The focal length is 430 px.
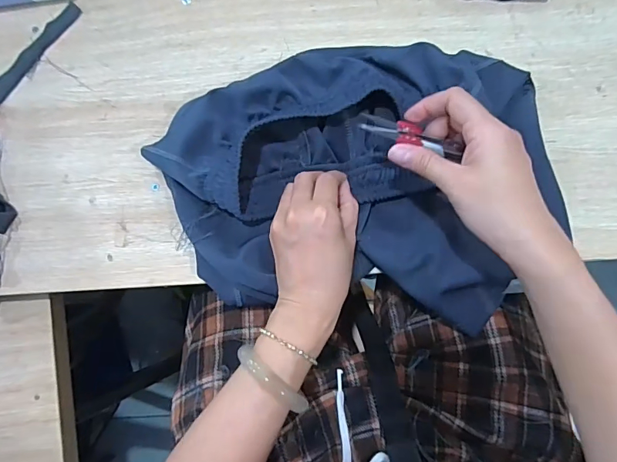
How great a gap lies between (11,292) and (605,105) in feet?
1.999

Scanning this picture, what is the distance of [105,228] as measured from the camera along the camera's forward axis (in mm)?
429

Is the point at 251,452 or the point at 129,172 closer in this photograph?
the point at 251,452

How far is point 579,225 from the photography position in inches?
16.02

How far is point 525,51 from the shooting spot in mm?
430

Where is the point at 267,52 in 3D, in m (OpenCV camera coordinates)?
(-0.042, -0.183, 0.444)

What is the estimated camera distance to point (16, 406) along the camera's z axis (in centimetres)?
45.1

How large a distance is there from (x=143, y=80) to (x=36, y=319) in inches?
10.86

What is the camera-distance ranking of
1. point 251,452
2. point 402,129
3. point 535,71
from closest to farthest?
point 251,452
point 402,129
point 535,71

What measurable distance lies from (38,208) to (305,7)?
0.341 meters

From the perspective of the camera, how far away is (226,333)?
1.431ft

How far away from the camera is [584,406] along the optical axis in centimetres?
29.4

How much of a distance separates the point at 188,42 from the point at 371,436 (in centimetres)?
42.3

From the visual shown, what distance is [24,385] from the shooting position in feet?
1.485

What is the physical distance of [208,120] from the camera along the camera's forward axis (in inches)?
15.55

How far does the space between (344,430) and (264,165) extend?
0.253 meters

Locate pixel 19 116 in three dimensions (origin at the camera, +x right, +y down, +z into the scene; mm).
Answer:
(-300, -119, 449)

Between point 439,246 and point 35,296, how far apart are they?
1.366ft

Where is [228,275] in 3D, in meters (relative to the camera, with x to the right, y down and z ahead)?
(-0.072, 0.040, 0.392)

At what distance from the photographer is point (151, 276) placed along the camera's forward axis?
42.1 centimetres

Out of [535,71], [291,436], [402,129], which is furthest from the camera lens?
[535,71]

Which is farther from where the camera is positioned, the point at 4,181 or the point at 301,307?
the point at 4,181
